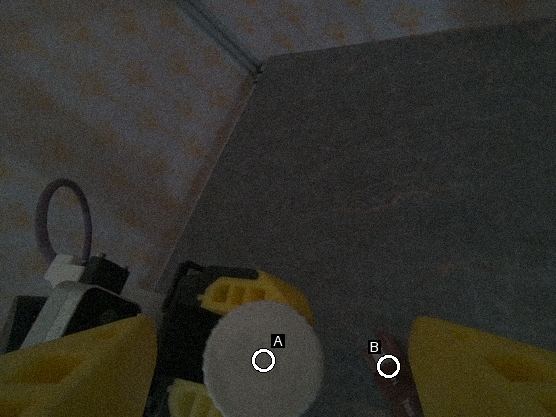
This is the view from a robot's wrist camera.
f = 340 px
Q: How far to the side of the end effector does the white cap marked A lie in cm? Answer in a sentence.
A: Relative to the jaws, the side-to-side position of the white cap marked A is 0.7 cm left.
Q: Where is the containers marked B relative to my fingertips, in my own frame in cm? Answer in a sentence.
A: My fingers reach the containers marked B once I move 11.5 cm right, 24.3 cm down and 18.3 cm forward.
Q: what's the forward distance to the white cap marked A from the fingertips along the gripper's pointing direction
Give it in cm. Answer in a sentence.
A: Ignoring sideways offset, the white cap marked A is ahead of the fingertips along the gripper's axis by 1.1 cm.
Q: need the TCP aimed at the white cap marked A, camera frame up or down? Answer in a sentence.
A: To aim directly at the white cap marked A, the end effector must shift, in its own camera frame, down.
